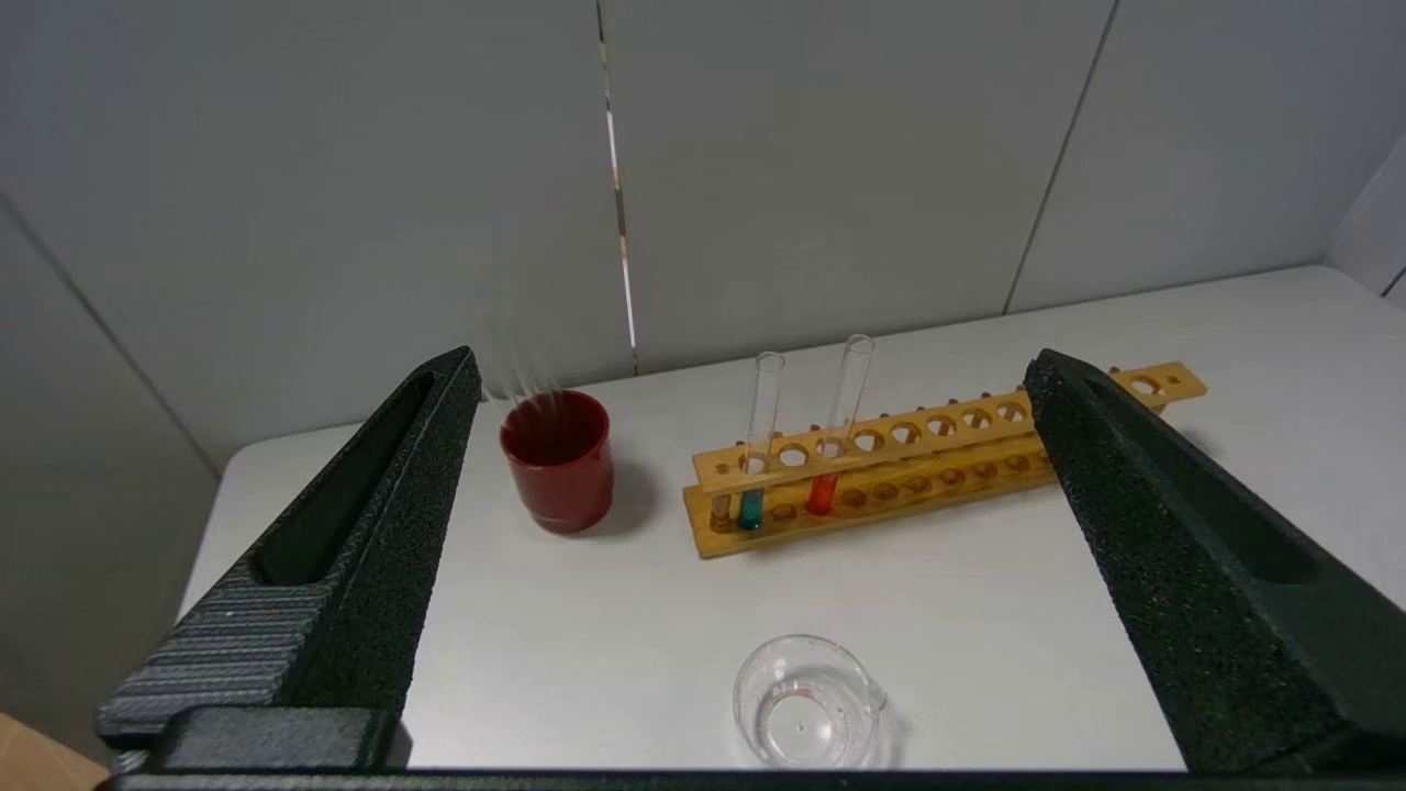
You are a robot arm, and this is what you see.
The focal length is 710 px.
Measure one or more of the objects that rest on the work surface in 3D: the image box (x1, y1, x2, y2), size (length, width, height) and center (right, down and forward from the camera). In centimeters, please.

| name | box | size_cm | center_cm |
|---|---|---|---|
| red cup | [500, 390, 614, 534] | [8.7, 7.8, 8.1] | [-11.0, 5.5, 55.4] |

